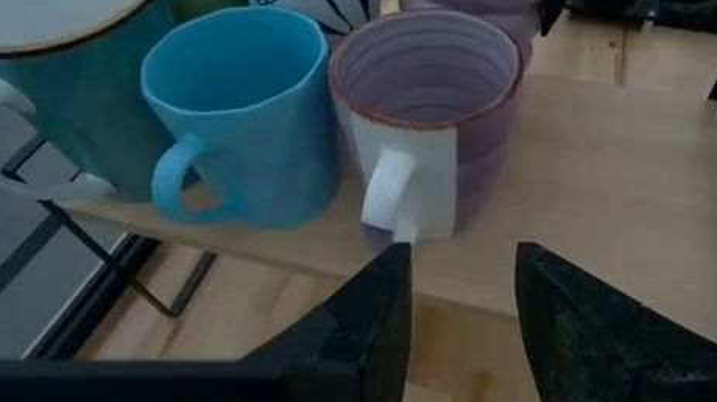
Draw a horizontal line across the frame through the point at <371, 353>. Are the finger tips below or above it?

above

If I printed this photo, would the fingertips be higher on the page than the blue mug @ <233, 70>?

no

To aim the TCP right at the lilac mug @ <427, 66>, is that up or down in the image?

up

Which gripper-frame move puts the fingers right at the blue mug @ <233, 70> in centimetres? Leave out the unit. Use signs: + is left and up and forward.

+11.7, +1.9, +18.4

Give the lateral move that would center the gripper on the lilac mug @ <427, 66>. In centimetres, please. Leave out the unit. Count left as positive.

+1.0

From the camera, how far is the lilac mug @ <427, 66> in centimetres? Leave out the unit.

25.8

